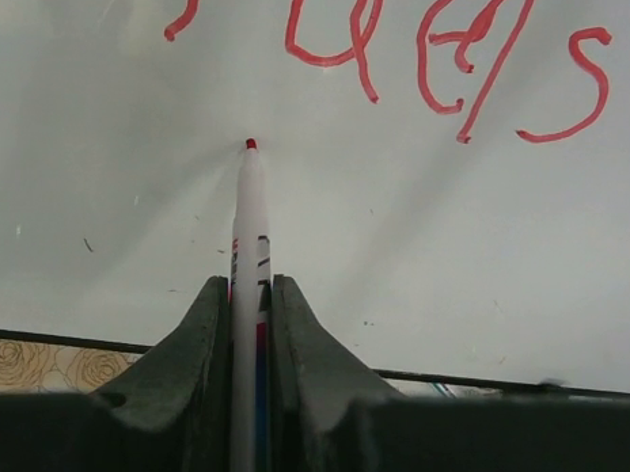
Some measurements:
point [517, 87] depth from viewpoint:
18.1 cm
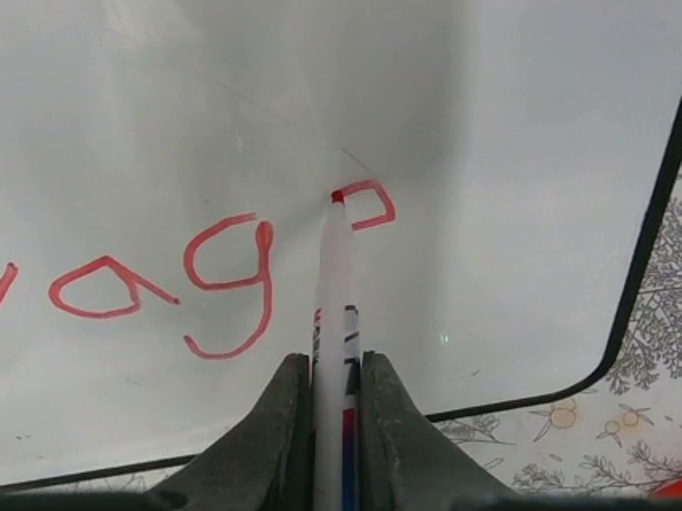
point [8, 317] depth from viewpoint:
20.3 cm
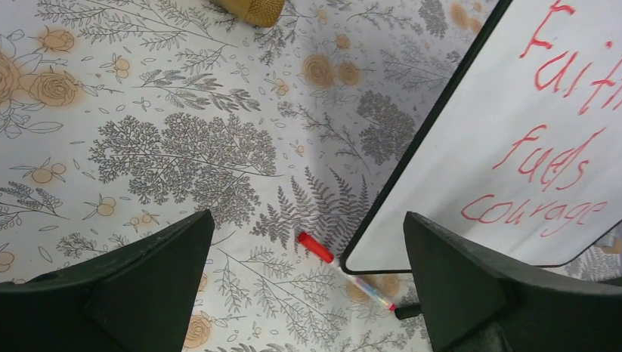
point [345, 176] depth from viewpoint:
36.0 cm
